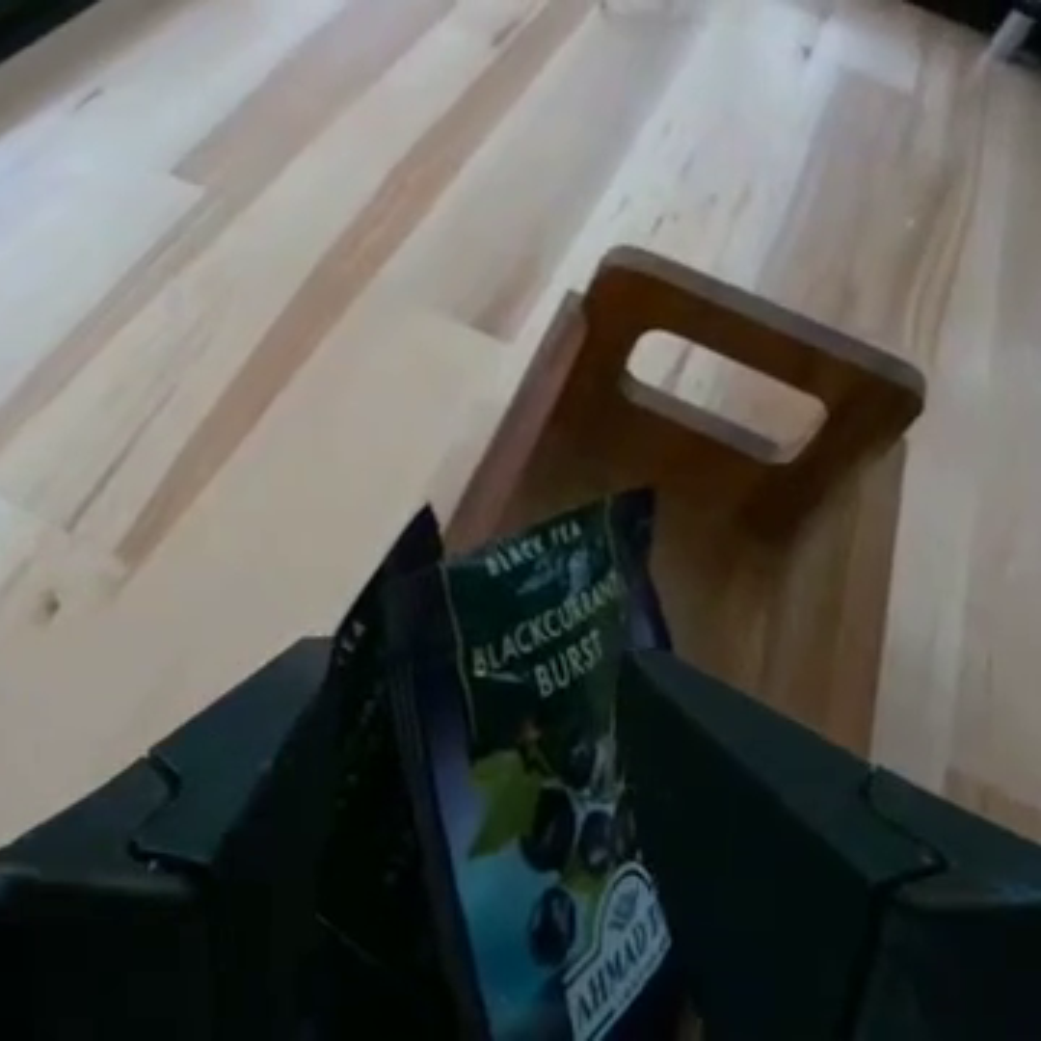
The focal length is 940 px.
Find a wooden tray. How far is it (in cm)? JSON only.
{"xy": [773, 524], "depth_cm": 21.3}
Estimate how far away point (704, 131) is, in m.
0.343
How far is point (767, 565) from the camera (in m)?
0.215
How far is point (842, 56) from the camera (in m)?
0.397
